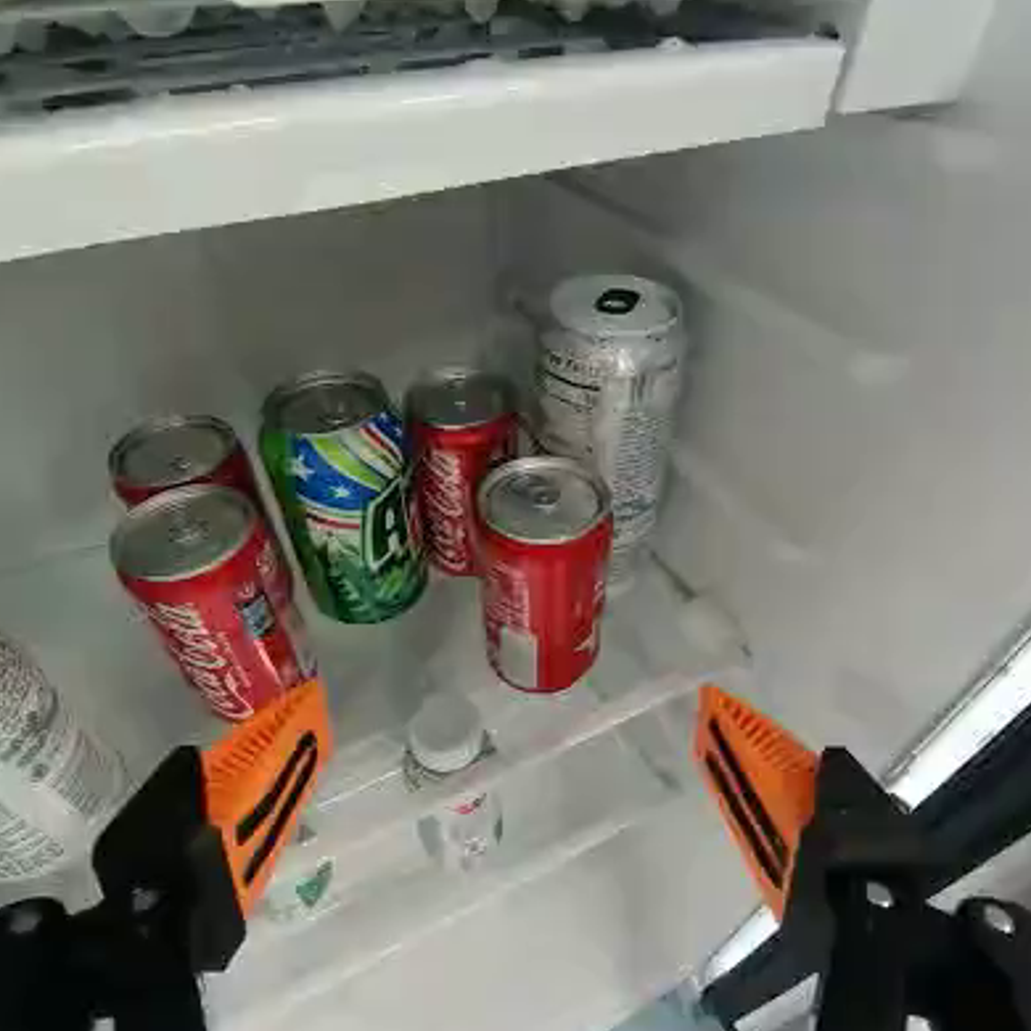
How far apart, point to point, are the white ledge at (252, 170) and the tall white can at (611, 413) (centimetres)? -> 17.8 cm.
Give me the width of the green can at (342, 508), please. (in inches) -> 2.2 in.
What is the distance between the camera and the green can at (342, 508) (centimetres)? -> 27.3 cm.
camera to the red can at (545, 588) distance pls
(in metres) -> 0.255 m.
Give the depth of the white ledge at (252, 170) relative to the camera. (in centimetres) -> 10.6 cm.
